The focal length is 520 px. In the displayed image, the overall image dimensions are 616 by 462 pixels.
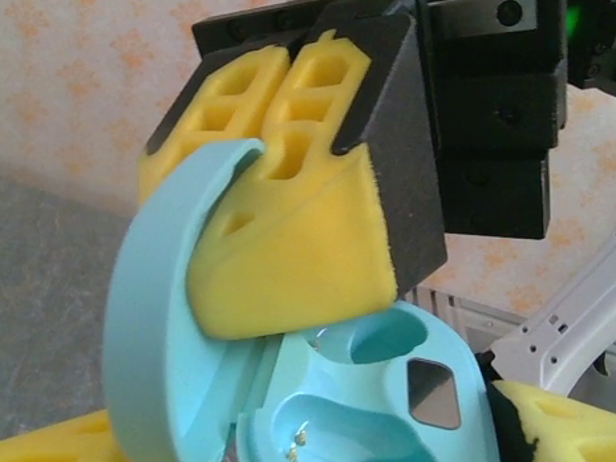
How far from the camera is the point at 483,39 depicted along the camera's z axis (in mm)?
125

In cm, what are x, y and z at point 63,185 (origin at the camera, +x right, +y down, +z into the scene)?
(-37.4, -7.0, 79.7)

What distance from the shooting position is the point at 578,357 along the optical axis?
411 mm

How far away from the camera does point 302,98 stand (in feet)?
0.33

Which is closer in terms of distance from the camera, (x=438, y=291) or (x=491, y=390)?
(x=491, y=390)

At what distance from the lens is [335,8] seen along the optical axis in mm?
120

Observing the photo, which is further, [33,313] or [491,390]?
[33,313]

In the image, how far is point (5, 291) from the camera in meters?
0.57

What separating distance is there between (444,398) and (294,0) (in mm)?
107

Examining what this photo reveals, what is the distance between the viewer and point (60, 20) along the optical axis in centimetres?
67.4

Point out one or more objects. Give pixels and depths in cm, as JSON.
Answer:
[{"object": "pale blue charging case", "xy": [361, 444], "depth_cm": 8.0}]

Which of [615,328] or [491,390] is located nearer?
[491,390]

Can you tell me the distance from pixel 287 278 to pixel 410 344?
3.3cm

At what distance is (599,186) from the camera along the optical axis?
688 millimetres

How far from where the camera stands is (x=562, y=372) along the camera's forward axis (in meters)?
0.41

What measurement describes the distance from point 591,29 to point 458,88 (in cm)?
10.5

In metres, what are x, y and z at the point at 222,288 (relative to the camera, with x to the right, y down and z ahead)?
(-0.013, 0.009, 0.080)
